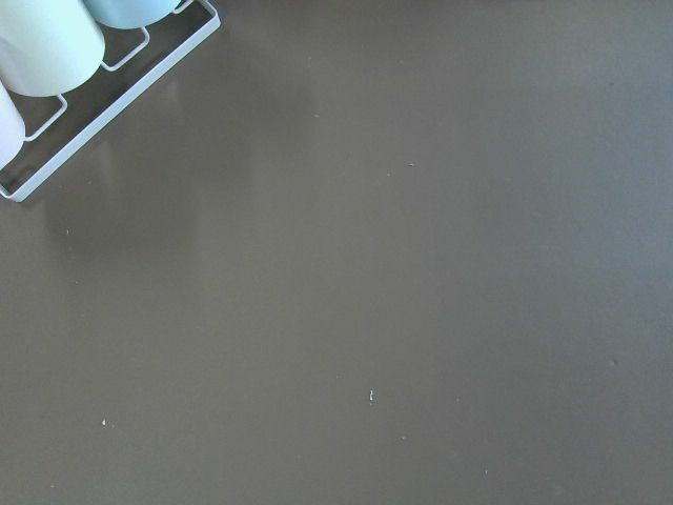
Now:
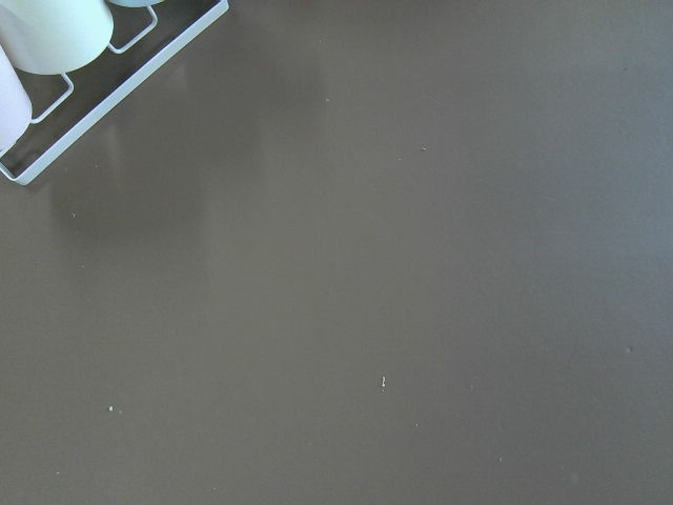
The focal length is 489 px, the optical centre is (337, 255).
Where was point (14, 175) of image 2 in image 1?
[9, 192]
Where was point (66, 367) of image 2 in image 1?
[60, 381]
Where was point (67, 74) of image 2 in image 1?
[62, 94]
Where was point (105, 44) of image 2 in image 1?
[98, 63]
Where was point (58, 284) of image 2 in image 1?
[52, 299]
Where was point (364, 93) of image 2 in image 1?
[353, 109]
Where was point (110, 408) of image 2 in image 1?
[103, 422]
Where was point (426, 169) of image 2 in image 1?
[414, 185]
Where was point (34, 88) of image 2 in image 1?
[27, 107]
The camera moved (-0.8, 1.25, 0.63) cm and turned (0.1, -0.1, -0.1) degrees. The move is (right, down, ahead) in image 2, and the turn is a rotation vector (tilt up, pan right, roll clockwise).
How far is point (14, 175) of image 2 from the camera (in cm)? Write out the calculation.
Same point in image 1: (9, 192)
Lens distortion: small
Corrected for the turn = (9, 192) rotated by (-0.1, 0.1, 0.1) degrees = (10, 192)
Disparity in y = 192 - 175 = 17 px
Pixels from centre = 192 - 255 = -63 px
Depth = (focal length * move down - pixels from centre * move ahead) / disparity = (489 * 1.25 - (-63) * 0.63) / 17 = (611.25 - (-39.69)) / 17 = 650.94 / 17 = 38.3 cm
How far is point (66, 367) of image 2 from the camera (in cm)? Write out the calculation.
Same point in image 1: (60, 381)
Lens distortion: small
Corrected for the turn = (60, 381) rotated by (-0.1, 0.1, 0.1) degrees = (61, 381)
Disparity in y = 381 - 367 = 14 px
Pixels from centre = 381 - 255 = 126 px
Depth = (focal length * move down - pixels from centre * move ahead) / disparity = (489 * 1.25 - 126 * 0.63) / 14 = (611.25 - 79.38) / 14 = 531.87 / 14 = 38.0 cm
